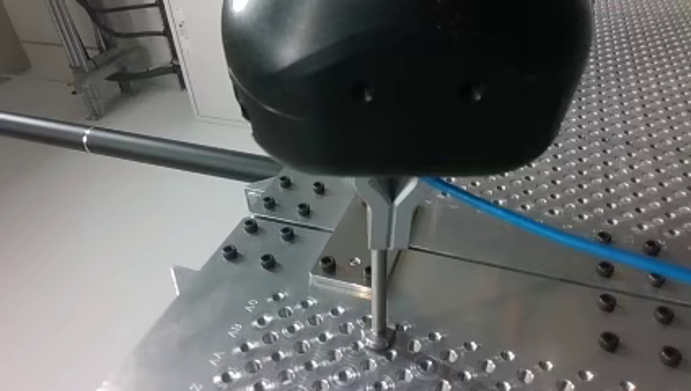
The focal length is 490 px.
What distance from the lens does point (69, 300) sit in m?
1.264

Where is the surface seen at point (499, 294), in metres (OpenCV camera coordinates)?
(0.093, 0.052, 0.311)

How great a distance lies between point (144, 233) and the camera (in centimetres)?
145.3

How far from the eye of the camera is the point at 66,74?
2304 mm

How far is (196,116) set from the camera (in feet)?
6.387

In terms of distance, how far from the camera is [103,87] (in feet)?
6.752

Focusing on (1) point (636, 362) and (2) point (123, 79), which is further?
(2) point (123, 79)

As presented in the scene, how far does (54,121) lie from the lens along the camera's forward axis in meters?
0.576

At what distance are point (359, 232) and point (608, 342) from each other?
0.169 metres

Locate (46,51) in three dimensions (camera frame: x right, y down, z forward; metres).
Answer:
(-1.401, -0.734, 2.280)

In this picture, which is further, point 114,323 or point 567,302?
point 114,323

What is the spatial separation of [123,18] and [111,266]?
3.888 ft

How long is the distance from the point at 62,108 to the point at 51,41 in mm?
412

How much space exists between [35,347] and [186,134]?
3.098 ft

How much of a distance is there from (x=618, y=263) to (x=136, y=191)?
5.112 ft

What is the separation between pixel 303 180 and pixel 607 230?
0.768ft

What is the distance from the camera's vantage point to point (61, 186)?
164.8cm

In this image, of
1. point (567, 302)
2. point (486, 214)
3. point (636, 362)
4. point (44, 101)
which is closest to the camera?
point (636, 362)

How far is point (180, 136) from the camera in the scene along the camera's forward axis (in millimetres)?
1856

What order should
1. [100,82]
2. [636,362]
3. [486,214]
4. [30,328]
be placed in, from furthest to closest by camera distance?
[100,82], [30,328], [486,214], [636,362]

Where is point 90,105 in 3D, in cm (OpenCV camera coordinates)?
(-103.3, -41.9, 197.0)

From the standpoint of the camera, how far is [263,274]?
1.088ft

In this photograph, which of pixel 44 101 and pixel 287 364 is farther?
pixel 44 101
